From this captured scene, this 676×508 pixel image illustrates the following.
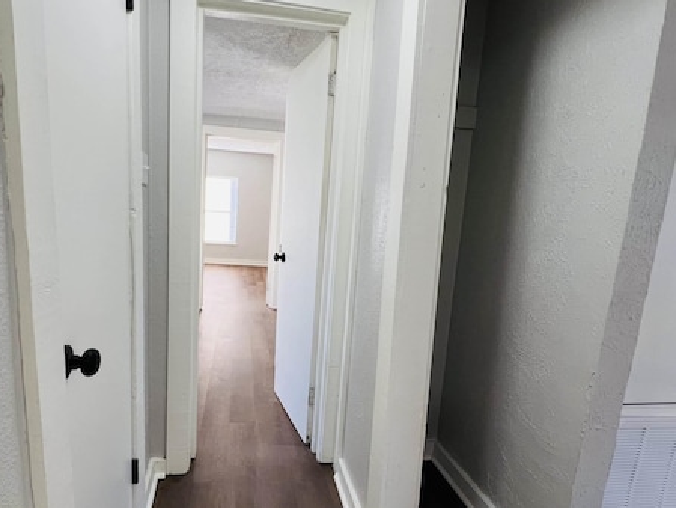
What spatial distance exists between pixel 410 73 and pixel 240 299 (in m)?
4.19

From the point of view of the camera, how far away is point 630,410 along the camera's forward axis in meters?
1.41

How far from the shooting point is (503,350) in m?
1.64

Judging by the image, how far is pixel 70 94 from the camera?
0.79 metres

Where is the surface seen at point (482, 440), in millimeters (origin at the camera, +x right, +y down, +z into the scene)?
(609, 799, 1737)

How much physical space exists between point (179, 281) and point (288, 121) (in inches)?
52.1

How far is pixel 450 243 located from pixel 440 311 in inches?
13.7

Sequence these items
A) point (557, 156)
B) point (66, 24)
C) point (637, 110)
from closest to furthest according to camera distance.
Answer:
point (66, 24) < point (637, 110) < point (557, 156)

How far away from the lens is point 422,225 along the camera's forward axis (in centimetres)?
127

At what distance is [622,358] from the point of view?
1.22m

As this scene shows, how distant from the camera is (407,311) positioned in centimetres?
129

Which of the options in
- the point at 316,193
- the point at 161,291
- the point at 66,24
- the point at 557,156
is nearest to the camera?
the point at 66,24

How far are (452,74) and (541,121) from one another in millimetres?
476

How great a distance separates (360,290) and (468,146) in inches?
34.5

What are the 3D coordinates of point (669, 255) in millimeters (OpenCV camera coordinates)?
(1050, 7, 1350)

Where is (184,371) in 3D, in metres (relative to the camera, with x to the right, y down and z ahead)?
(-0.69, 0.52, 1.73)

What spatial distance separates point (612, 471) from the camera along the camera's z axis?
1.43 meters

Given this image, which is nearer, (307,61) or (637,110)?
(637,110)

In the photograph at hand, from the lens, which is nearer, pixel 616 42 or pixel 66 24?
pixel 66 24

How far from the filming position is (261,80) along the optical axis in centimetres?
329

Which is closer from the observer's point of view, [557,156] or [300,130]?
[557,156]

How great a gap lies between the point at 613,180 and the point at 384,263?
27.5 inches

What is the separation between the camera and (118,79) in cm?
113
